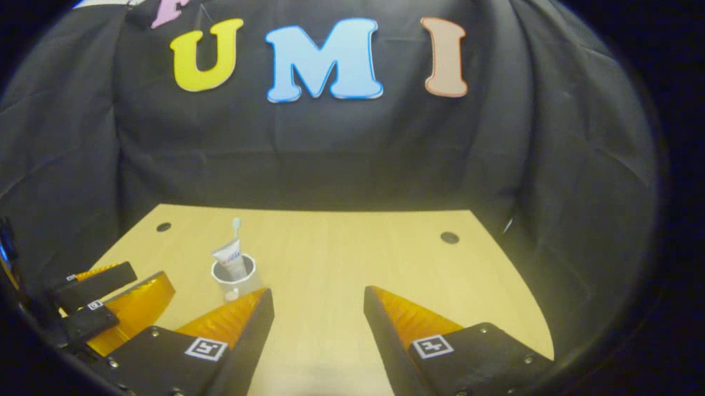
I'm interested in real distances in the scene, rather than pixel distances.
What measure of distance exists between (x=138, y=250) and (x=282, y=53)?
0.779 meters

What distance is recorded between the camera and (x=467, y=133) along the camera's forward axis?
2.114ft

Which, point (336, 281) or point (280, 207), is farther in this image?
point (280, 207)

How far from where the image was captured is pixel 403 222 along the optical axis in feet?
2.044

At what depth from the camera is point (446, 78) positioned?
552 mm

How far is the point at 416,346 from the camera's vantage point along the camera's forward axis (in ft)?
0.235

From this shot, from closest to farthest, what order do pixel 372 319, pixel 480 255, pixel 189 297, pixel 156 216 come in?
pixel 372 319
pixel 189 297
pixel 480 255
pixel 156 216

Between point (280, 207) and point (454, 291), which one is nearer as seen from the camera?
point (454, 291)

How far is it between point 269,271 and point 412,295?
0.298 m

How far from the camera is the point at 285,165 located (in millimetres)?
690

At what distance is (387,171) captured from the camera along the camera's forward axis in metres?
0.704

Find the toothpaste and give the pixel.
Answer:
(229,260)

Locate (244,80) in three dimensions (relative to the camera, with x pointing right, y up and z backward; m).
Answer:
(-0.323, 0.420, -0.562)

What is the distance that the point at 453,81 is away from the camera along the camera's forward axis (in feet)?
1.828

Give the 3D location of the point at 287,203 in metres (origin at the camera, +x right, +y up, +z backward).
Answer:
(-0.219, -0.022, -0.751)

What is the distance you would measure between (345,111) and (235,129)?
35.8cm

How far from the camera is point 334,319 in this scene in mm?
341

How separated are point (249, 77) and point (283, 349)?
2.585 ft
